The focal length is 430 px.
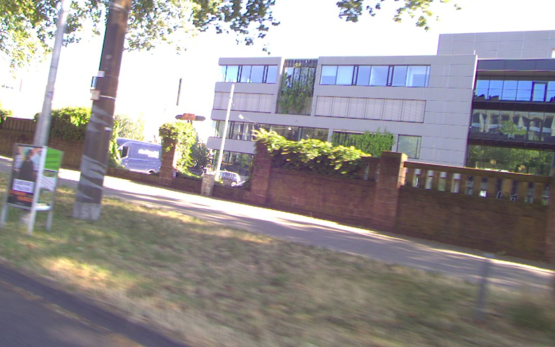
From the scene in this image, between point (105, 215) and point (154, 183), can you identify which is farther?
point (154, 183)

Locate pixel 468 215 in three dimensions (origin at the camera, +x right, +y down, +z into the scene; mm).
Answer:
(5703, 1192, 13510)

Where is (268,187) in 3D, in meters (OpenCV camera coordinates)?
(-0.35, 0.51, 16.37)

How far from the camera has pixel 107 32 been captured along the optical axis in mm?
8086

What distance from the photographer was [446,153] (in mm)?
46096

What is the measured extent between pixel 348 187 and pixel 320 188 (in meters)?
1.02

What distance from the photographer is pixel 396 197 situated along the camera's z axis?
14349mm

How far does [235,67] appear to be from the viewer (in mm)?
58264

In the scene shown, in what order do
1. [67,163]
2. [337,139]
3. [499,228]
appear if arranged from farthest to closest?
1. [337,139]
2. [67,163]
3. [499,228]

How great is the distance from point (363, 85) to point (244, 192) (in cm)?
4330

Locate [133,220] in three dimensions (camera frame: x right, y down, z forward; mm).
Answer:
(-2969, 932, 8622)

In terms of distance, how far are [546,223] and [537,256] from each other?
2.98 ft

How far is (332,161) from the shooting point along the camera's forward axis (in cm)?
1515

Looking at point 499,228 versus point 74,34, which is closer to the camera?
point 499,228

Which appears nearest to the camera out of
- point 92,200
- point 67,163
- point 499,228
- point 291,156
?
point 92,200

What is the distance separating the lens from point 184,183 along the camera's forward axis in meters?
18.0

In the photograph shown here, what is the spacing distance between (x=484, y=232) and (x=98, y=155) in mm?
11060

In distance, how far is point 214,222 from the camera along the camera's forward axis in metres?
10.3

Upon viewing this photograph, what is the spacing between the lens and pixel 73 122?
2093 centimetres

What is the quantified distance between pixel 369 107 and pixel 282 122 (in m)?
10.9

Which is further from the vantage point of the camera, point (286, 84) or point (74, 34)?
point (286, 84)

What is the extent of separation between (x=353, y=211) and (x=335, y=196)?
79cm

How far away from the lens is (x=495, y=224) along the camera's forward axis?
13.2m
